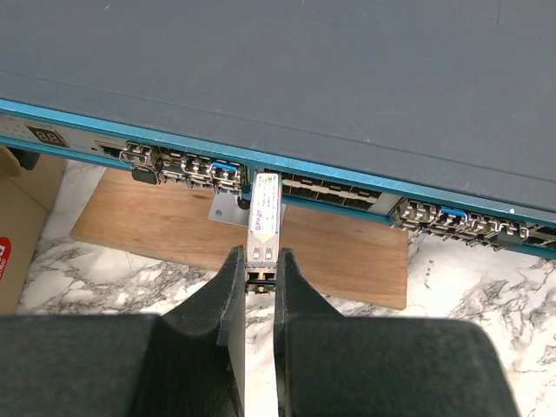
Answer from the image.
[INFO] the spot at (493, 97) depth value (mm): 175
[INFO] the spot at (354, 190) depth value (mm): 165
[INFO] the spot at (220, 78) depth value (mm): 168
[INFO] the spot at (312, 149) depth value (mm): 154
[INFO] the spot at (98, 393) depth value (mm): 30
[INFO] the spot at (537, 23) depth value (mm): 201
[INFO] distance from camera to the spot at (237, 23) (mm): 184
